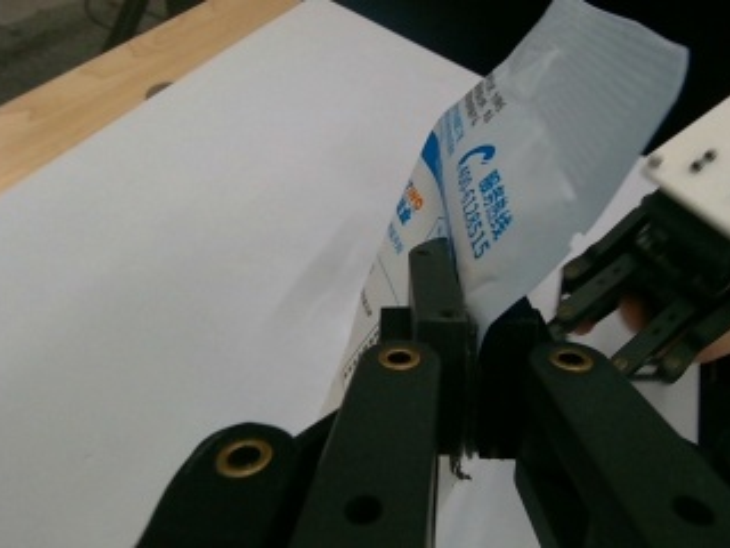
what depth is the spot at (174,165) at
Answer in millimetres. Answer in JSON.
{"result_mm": 390}

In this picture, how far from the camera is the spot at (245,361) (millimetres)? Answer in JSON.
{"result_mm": 309}

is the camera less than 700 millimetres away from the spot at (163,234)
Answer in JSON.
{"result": true}

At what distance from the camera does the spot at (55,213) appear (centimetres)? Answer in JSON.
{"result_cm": 34.4}

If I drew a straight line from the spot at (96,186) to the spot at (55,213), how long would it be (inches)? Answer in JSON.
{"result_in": 1.3}

